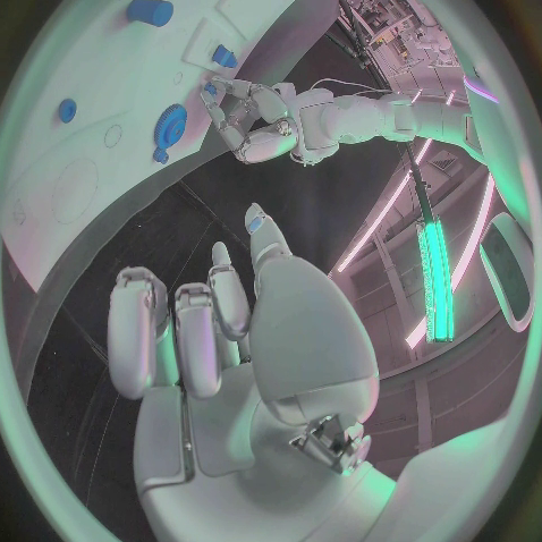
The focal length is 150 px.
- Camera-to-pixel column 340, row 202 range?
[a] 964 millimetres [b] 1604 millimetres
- [a]
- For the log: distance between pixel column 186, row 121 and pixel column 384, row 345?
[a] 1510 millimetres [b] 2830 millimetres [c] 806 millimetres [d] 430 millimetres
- [b]
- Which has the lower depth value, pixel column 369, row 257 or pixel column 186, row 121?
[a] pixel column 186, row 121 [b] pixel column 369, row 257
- [a]
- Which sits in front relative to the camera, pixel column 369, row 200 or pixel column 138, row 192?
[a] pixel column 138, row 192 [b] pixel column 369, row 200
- [a]
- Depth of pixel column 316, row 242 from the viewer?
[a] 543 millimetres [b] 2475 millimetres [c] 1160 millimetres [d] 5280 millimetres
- [c]
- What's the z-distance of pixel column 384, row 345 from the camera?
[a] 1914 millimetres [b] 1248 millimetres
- [a]
